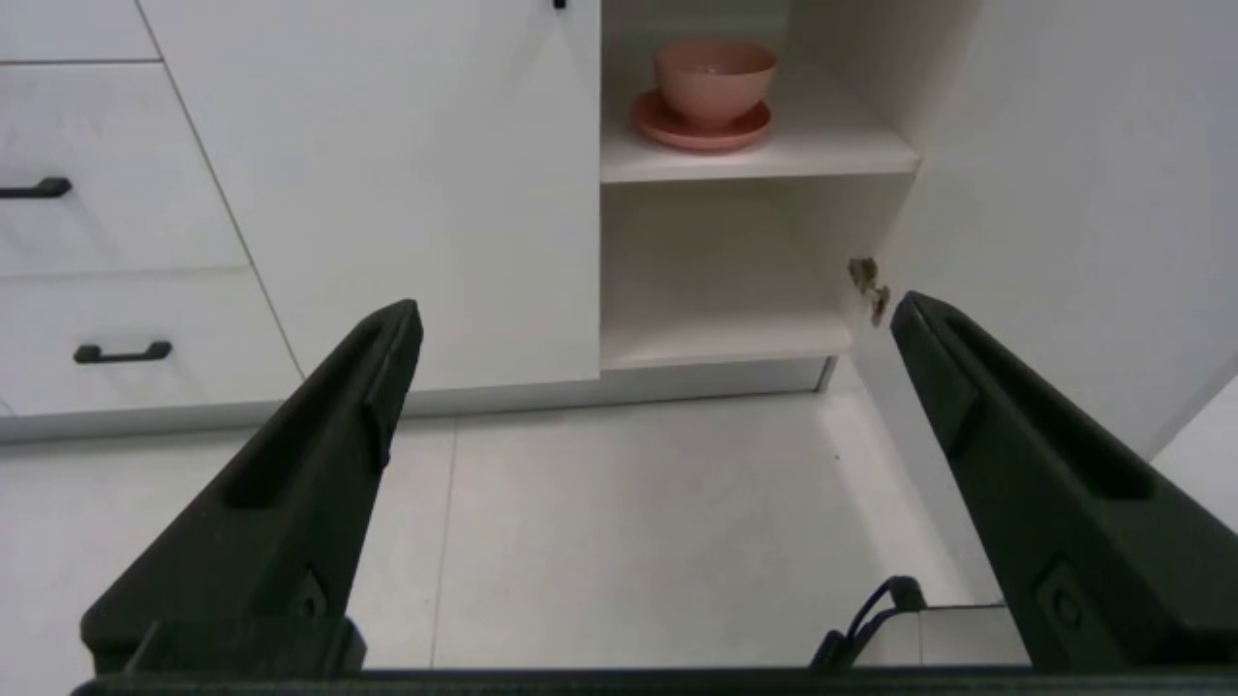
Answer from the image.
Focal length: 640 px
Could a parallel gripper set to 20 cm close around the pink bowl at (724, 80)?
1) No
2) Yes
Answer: 2)
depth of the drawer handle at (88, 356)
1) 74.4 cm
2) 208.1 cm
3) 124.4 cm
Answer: 1)
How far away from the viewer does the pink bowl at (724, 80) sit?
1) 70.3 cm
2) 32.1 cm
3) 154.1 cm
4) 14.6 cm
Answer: 1)
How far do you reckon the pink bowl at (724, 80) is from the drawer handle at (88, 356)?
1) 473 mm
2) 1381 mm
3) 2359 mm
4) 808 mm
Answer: 4)
